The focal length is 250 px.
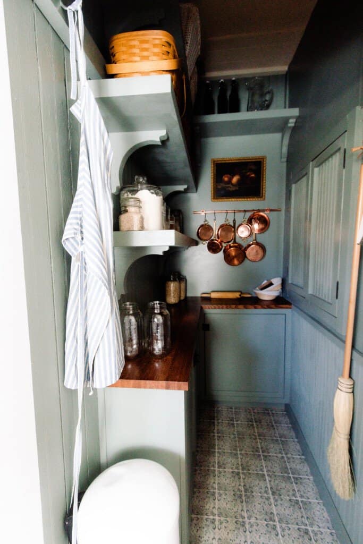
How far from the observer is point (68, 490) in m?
0.76

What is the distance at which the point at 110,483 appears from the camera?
716mm

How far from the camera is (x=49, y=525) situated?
666 millimetres

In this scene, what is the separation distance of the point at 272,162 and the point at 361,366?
75.1 inches

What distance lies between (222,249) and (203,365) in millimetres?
1055

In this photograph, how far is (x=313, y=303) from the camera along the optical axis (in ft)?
5.02

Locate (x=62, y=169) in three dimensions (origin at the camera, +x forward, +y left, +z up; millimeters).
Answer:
(738, 344, 297)

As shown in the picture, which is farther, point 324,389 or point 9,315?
point 324,389

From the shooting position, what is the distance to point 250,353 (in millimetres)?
2088

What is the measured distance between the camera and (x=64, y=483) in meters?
0.74

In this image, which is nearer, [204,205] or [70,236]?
[70,236]

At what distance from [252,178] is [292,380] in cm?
175

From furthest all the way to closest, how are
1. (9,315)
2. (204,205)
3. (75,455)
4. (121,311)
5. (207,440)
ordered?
(204,205) > (207,440) > (121,311) > (75,455) > (9,315)

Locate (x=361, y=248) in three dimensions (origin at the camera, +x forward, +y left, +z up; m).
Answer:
(1.01, -0.71, 0.09)

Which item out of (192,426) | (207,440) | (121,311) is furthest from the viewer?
(207,440)

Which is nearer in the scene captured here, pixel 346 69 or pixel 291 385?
pixel 346 69

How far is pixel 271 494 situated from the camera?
1367 mm

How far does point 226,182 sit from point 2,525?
242 centimetres

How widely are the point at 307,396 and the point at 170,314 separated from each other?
40.2 inches

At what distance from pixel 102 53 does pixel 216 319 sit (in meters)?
1.75

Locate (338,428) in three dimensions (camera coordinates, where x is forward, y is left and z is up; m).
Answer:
(1.04, -0.64, -0.64)

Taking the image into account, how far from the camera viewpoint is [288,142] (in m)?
2.19

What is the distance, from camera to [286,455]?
1639 mm
